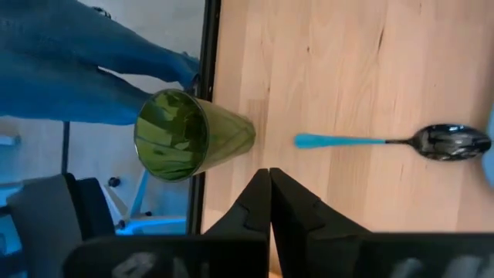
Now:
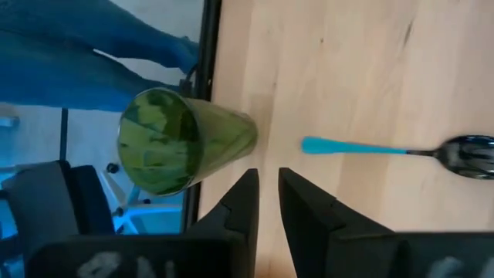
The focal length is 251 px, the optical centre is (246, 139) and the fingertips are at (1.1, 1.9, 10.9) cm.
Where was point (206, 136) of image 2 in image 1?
[210, 129]
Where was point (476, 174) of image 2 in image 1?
[442, 156]
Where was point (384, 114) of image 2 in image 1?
[365, 110]
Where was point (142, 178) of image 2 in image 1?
[157, 168]
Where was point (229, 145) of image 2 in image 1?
[229, 139]
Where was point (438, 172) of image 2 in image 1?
[414, 158]
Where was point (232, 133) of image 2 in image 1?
[232, 129]
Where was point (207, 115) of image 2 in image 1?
[211, 112]
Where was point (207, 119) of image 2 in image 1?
[211, 115]
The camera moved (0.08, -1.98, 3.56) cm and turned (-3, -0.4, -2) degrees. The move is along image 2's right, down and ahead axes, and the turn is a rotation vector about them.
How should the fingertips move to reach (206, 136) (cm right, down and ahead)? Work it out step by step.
Same point in image 1: (210, 129)
Lens distortion: small
With the camera's turn undone = (210, 129) rotated by (3, 0.4, 2) degrees = (212, 115)
Disparity in y = 115 − 136 = -21 px
Pixels from centre = 115 − 139 = -24 px
Depth = (focal length × move down − pixels from centre × move ahead) / disparity = (251 × (-1.98) − (-24) × 3.56) / (-21) = (-496.98 − (-85.44)) / (-21) = -411.54 / (-21) = 19.6 cm
Right of the camera = (x − centre x) × depth / focal length = (206 − 246) × 19.6 / 251 = -3.1 cm
Down from the camera = (y − centre y) × depth / focal length = (136 − 139) × 19.6 / 251 = -0.2 cm
Offset = (right, down, depth) − fingertips = (-3.1, -0.2, 19.6) − (1.1, 1.9, 10.9) = (-4.2, -2.1, 8.7) cm
Between the fingers? no
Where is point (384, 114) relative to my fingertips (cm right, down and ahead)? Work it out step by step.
Same point in image 1: (365, 110)
Lens distortion: small
With the camera's turn undone = (365, 110) rotated by (3, 0.4, 2) degrees = (369, 101)
Disparity in x = 369 − 384 = -15 px
Pixels from centre = 369 − 246 = 123 px
Depth = (focal length × move right − pixels from centre × move ahead) / disparity = (251 × 0.08 − 123 × 3.56) / (-15) = (20.08 − 437.88) / (-15) = -417.8 / (-15) = 27.9 cm
Right of the camera ≈ 15.5 cm
Down from the camera ≈ -2.8 cm
Offset = (right, down, depth) − fingertips = (15.5, -2.8, 27.9) − (1.1, 1.9, 10.9) = (14.4, -4.7, 17.0) cm
Between the fingers? no
